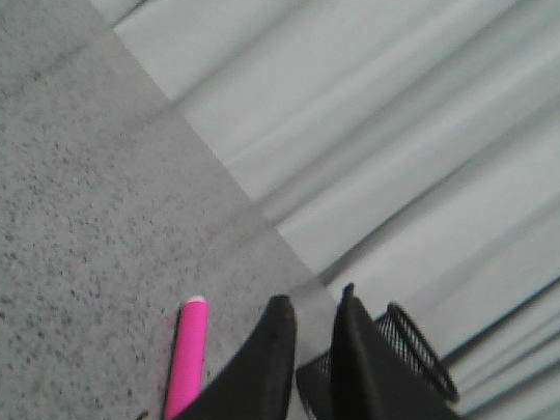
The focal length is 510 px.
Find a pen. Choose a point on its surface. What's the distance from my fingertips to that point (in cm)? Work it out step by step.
Where the fingertips would meet: pixel (316, 333), depth ≈ 11.6 cm
Pen: pixel (188, 359), depth ≈ 27.1 cm
Ahead = object depth − fingertip depth = 27.1 − 11.6 = 15.5 cm
Right of the fingertips ≈ -6.8 cm
Down from the fingertips ≈ 5.7 cm
Straight-line distance = √(ahead² + right² + down²) = √(15.5² + (-6.8)² + 5.7²) = 17.9 cm
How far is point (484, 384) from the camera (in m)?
0.76
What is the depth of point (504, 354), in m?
0.74
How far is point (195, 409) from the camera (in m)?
0.07
